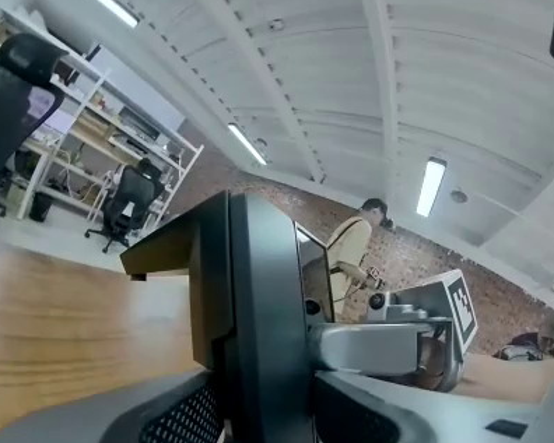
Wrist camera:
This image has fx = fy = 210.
the surface at (389,182) depth value (metres): 2.98
the surface at (245,102) distance from lens (metres): 3.48
deeper object, the surface at (86,288) vs the surface at (125,213): surface at (125,213)
measured depth of the surface at (434,249) (metres): 2.98
more remote of the surface at (326,199) and the surface at (403,213): surface at (326,199)
